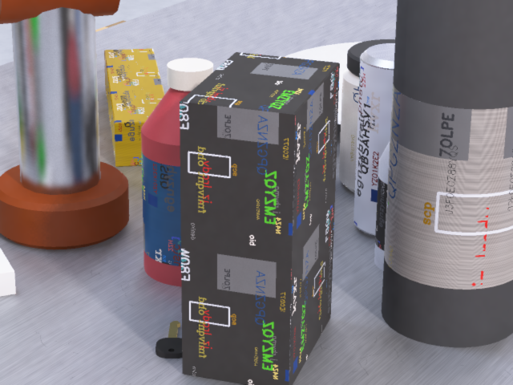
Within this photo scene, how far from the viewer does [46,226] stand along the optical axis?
0.970 meters

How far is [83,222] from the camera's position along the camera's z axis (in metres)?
0.974

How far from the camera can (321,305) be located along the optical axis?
33.83 inches

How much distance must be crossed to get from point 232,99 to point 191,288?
0.116 m

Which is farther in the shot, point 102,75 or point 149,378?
point 102,75

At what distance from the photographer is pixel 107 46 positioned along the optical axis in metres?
1.443

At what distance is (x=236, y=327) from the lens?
79.8 cm

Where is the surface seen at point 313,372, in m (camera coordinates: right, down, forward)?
(0.034, 0.107, 0.826)

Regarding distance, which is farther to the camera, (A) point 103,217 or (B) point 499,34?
(A) point 103,217

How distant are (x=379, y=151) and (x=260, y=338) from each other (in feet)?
0.746

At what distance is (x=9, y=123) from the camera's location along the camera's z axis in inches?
48.05

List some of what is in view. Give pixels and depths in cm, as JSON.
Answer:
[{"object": "key", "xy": [170, 343], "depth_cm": 84.9}]

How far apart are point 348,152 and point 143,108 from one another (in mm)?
185

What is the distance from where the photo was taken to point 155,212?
918 mm

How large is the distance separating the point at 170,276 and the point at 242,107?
0.703 ft

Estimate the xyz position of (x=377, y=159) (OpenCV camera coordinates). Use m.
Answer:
(0.085, -0.023, 0.978)

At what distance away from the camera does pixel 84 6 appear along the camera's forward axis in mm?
937
